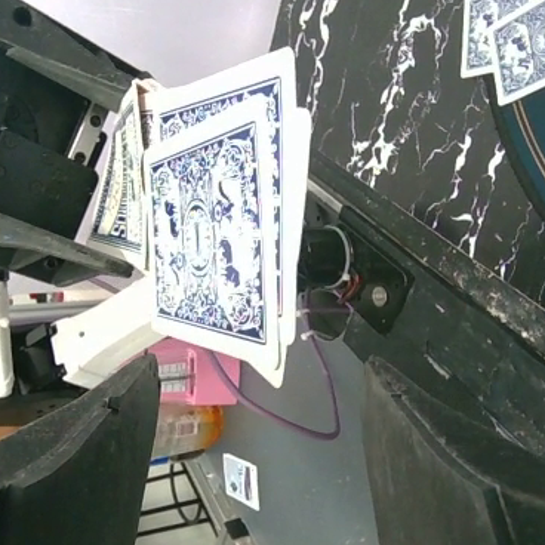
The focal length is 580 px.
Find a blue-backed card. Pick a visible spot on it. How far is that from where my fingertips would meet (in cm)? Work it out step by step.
Where the fingertips would meet: at (257, 370), depth ≈ 14.9 cm
Blue-backed card: at (208, 175), depth ≈ 16.1 cm
Ahead = object depth − fingertip depth = 16.1 − 14.9 = 1.2 cm
Right of the fingertips ≈ -1.4 cm
Down from the fingertips ≈ -5.2 cm
Total distance = √(ahead² + right² + down²) = √(1.2² + (-1.4)² + (-5.2)²) = 5.5 cm
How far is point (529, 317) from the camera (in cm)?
43.7
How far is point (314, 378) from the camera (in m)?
0.68
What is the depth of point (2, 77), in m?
0.26
